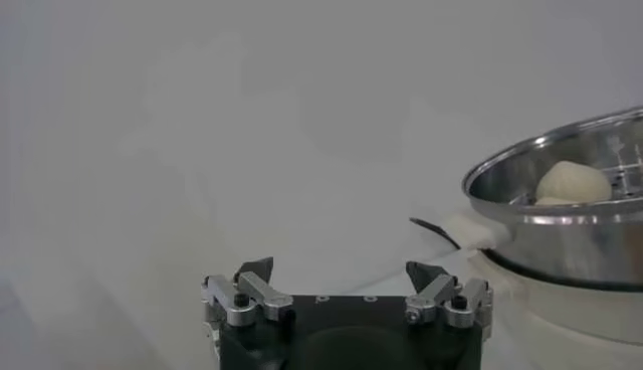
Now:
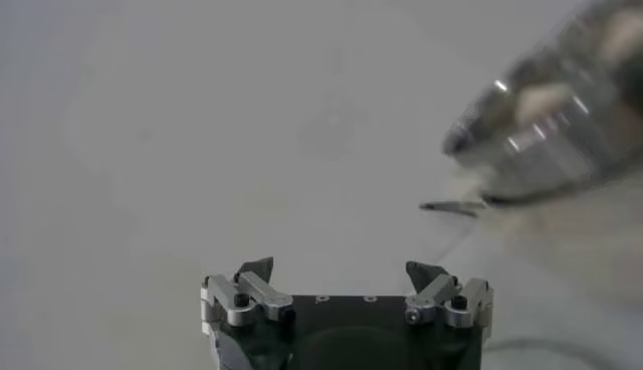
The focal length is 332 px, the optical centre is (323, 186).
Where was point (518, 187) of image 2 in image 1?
[523, 257]
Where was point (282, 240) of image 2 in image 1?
[268, 201]
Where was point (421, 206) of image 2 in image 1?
[410, 218]
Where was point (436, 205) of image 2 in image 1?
[424, 222]
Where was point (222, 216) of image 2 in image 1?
[218, 156]
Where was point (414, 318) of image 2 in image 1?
on the gripper
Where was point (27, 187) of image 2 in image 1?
[23, 49]
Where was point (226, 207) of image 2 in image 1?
[225, 149]
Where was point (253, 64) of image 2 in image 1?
[304, 15]
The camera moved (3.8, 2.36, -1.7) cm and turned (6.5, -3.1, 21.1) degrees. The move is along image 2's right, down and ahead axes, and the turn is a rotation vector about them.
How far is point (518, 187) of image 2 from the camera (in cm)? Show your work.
In image 1: (523, 257)
Lens distortion: small
Corrected for the turn = (523, 257) rotated by (-6.5, 3.1, -21.1) degrees = (572, 214)
Shift in x = 572 − 518 = 54 px
Pixels from centre = 572 − 323 = 249 px
Depth = (focal length × move right − pixels from centre × move ahead) ÷ shift = (332 × 3.8 − 249 × (-1.7)) ÷ 54 = (1261.6 − (-423.3)) ÷ 54 = 1684.9 ÷ 54 = 31.2 cm
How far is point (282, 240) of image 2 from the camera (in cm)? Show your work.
In image 1: (268, 201)
Lens distortion: small
Corrected for the turn = (268, 201) rotated by (-6.5, 3.1, -21.1) degrees = (301, 254)
Shift in x = 301 − 282 = 19 px
Pixels from centre = 301 − 323 = -22 px
Depth = (focal length × move right − pixels from centre × move ahead) ÷ shift = (332 × 3.8 − (-22) × (-1.7)) ÷ 19 = (1261.6 − 37.4) ÷ 19 = 1224.2 ÷ 19 = 64.4 cm
